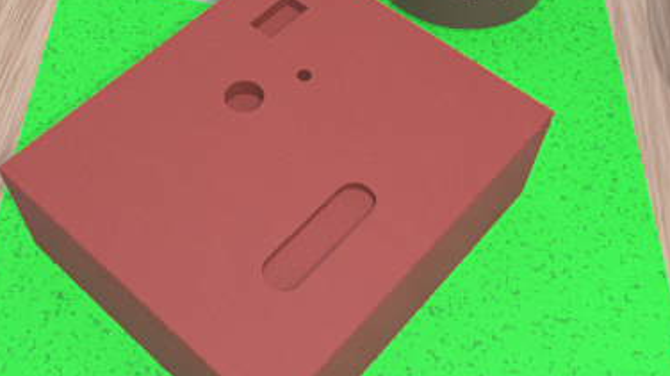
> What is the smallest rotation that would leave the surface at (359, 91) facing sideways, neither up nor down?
Approximately 90°.
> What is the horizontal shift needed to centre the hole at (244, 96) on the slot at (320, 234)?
Approximately 6.1 cm.
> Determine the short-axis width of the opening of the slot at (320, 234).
Approximately 1.4 cm.
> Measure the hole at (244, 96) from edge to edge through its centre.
Approximately 1.4 cm.
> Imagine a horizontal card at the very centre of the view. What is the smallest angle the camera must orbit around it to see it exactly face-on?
Approximately 32°.
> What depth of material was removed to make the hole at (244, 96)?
Approximately 0.8 cm.
